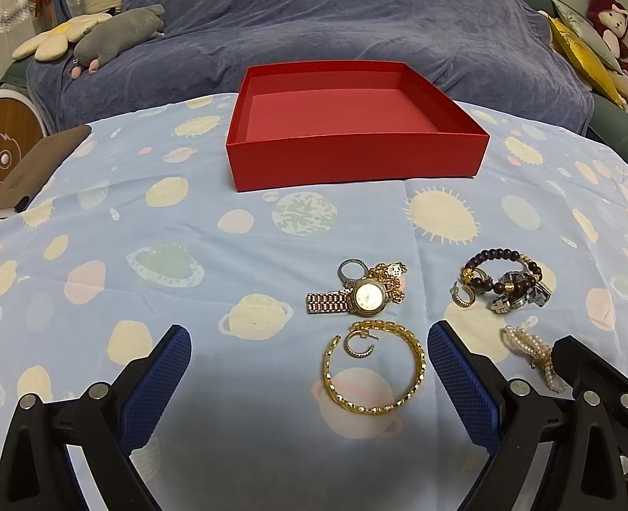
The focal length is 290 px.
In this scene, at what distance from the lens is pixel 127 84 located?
2.283 feet

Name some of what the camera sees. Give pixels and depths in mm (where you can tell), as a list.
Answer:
- dark bead bracelet (503,276)
- brown phone-like slab (37,170)
- pearl bracelet (534,357)
- gold watch (360,299): 174 mm
- empty red box (357,161): 241 mm
- gold chain bangle (374,374)

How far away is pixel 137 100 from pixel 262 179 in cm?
83.2

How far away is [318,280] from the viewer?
0.195m

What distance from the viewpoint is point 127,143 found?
324 mm

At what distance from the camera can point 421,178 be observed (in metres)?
0.262

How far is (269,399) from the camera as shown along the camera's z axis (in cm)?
14.6

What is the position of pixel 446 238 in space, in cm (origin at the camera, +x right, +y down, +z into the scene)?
(10.5, -1.3, 21.8)

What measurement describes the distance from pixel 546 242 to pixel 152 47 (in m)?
1.194

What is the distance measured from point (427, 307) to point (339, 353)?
6.5 centimetres

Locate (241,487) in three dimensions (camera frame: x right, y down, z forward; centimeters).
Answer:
(-3.6, 11.9, 11.4)

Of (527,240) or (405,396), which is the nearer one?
(405,396)

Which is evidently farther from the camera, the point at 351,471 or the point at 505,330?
the point at 505,330

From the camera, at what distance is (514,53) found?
73.3 cm

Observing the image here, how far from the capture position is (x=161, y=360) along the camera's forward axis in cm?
8.5

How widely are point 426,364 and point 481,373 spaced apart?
0.283 feet

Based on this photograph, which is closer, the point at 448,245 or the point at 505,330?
the point at 505,330

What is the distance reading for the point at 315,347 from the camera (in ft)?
0.545
